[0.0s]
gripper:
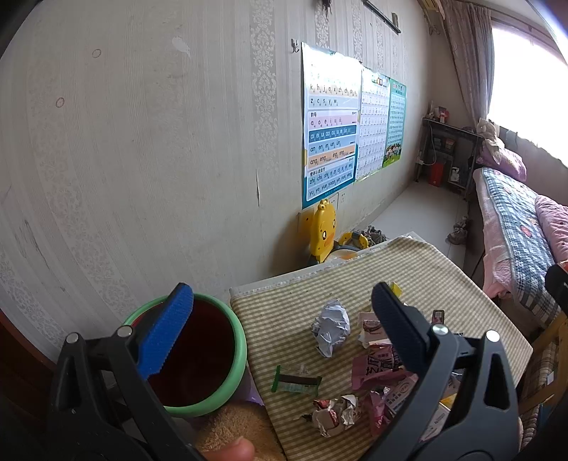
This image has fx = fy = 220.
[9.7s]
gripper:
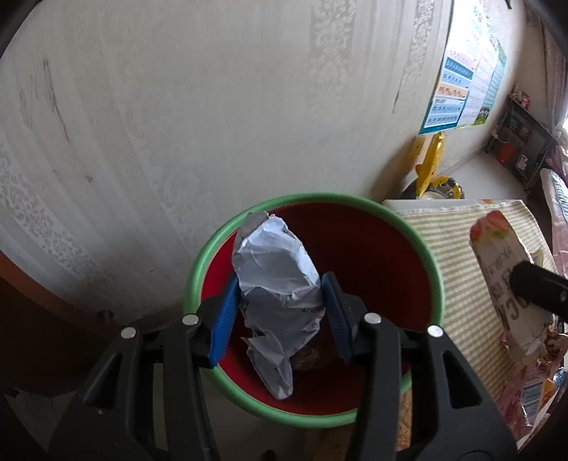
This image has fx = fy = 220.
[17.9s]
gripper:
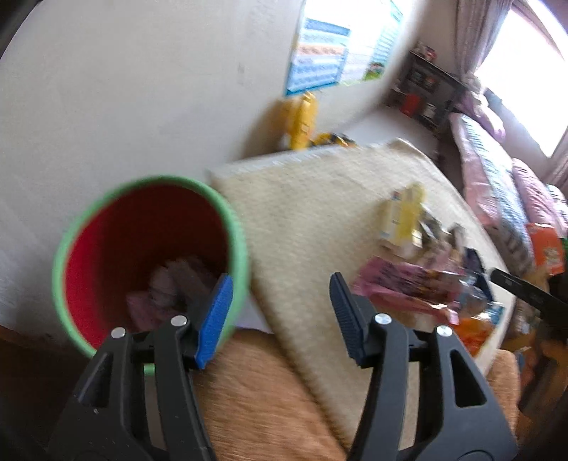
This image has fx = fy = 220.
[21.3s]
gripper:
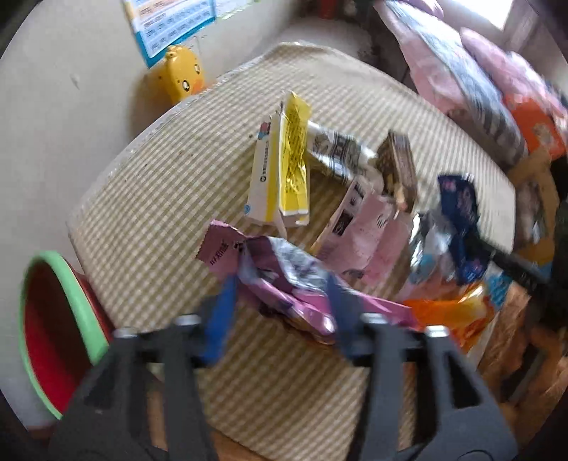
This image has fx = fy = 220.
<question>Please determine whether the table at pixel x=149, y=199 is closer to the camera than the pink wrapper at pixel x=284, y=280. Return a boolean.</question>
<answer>false</answer>
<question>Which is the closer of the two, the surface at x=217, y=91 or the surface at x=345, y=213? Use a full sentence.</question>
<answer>Measured from the camera, the closer of the surface at x=217, y=91 and the surface at x=345, y=213 is the surface at x=345, y=213.</answer>
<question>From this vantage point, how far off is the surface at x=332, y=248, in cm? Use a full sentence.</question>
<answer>The surface at x=332, y=248 sits 16.6 centimetres from the camera.</answer>
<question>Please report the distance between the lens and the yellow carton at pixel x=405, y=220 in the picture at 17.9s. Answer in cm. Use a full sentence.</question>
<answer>From the lens, the yellow carton at pixel x=405, y=220 in the picture at 17.9s is about 27.8 centimetres away.</answer>
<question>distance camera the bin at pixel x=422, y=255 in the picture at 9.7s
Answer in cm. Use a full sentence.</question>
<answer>The bin at pixel x=422, y=255 in the picture at 9.7s has a depth from the camera of 19.0 centimetres.</answer>
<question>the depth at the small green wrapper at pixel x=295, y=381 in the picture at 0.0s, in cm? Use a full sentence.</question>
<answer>Along the camera's viewing axis, the small green wrapper at pixel x=295, y=381 in the picture at 0.0s is 25.1 centimetres out.</answer>
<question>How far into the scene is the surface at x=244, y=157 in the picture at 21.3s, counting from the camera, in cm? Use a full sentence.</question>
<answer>The camera is separated from the surface at x=244, y=157 in the picture at 21.3s by 21.8 centimetres.</answer>
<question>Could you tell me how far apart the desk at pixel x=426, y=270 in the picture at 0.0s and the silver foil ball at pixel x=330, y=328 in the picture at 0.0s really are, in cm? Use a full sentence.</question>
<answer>The direct distance between the desk at pixel x=426, y=270 in the picture at 0.0s and the silver foil ball at pixel x=330, y=328 in the picture at 0.0s works out to 31.0 centimetres.</answer>
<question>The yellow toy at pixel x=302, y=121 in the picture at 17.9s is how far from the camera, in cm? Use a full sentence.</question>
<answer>Seen from the camera, the yellow toy at pixel x=302, y=121 in the picture at 17.9s lies at a depth of 62.9 centimetres.</answer>
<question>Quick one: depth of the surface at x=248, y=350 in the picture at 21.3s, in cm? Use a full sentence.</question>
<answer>The surface at x=248, y=350 in the picture at 21.3s appears at a camera distance of 15.6 centimetres.</answer>
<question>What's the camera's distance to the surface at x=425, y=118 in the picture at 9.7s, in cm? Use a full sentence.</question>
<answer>The camera depth at the surface at x=425, y=118 in the picture at 9.7s is 50.2 centimetres.</answer>
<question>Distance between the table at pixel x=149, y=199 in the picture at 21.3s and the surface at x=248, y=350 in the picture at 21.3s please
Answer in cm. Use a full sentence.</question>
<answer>The segment joining the table at pixel x=149, y=199 in the picture at 21.3s and the surface at x=248, y=350 in the picture at 21.3s has a length of 17.7 centimetres.</answer>
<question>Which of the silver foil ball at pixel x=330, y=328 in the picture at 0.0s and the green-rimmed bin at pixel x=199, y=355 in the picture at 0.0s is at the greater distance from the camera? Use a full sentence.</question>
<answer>When the silver foil ball at pixel x=330, y=328 in the picture at 0.0s and the green-rimmed bin at pixel x=199, y=355 in the picture at 0.0s are compared by camera distance, the farther is the green-rimmed bin.</answer>
